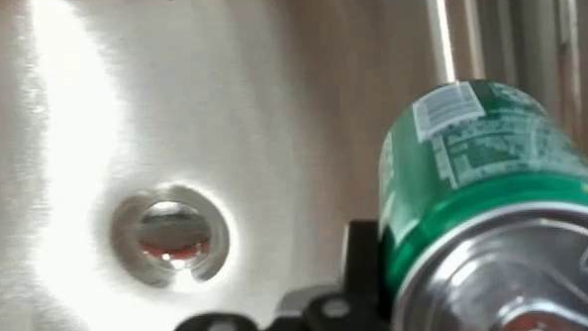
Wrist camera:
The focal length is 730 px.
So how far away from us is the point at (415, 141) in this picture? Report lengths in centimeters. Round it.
17 cm.
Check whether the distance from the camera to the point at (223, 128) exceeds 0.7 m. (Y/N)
N.
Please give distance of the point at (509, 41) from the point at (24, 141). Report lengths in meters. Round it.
0.26 m.
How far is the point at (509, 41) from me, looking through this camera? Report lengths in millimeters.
304 mm.
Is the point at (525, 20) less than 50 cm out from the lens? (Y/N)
Y.
